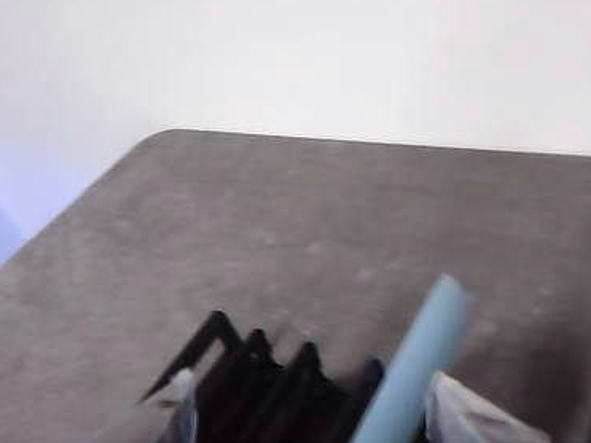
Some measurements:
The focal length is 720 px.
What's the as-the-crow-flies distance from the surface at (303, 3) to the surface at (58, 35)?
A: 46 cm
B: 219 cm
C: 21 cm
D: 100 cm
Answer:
A
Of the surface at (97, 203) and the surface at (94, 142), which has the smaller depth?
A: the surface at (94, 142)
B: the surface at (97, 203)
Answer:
B
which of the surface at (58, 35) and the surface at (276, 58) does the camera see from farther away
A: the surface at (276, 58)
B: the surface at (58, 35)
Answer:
B
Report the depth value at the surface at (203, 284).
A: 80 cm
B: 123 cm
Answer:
A
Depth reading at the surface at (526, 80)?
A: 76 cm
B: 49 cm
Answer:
A
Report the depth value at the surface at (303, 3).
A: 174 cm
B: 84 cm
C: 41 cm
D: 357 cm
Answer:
B
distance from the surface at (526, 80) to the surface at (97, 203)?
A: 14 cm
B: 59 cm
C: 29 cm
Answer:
B
